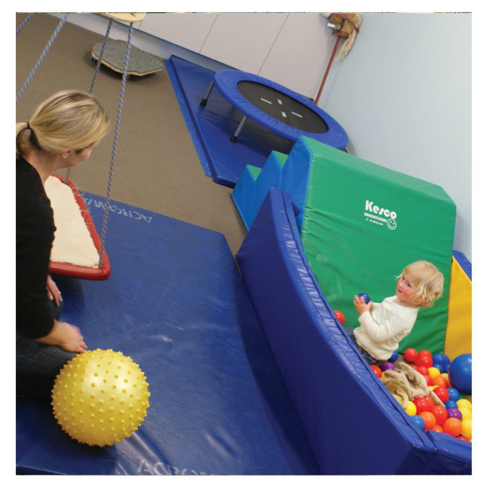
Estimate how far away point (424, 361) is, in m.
3.283
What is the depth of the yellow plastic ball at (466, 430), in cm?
270.7
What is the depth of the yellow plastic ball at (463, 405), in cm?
291.2
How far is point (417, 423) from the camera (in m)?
2.520
